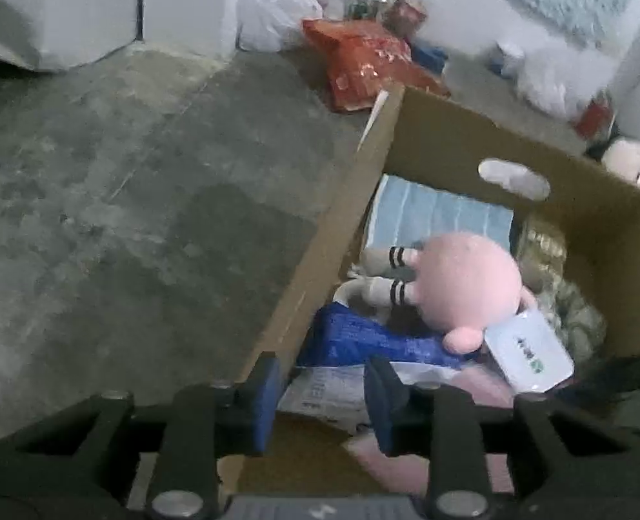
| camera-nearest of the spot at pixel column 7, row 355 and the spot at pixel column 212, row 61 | the spot at pixel column 7, row 355 |
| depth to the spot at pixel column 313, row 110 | 53.9in |
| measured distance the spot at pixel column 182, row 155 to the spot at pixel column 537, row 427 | 45.9in |
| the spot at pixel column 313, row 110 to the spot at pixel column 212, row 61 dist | 15.3in |
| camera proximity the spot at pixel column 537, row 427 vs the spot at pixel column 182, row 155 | the spot at pixel column 537, row 427 |
